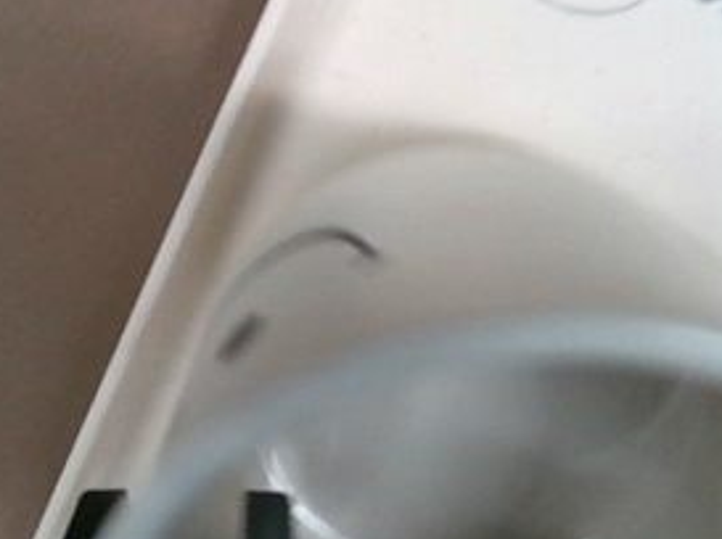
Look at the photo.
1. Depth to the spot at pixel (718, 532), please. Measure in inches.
7.0
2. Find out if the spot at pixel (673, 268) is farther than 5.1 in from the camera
Yes
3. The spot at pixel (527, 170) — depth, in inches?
6.7
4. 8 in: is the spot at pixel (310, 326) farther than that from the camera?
No
